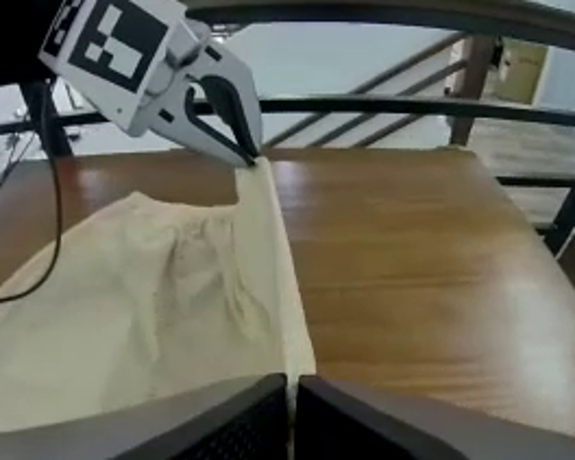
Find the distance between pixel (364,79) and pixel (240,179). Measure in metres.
2.022 meters

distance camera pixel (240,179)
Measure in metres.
0.315 meters

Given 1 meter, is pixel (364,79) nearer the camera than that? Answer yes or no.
no

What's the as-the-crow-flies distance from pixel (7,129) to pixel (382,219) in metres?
0.915 meters

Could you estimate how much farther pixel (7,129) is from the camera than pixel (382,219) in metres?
0.232 meters

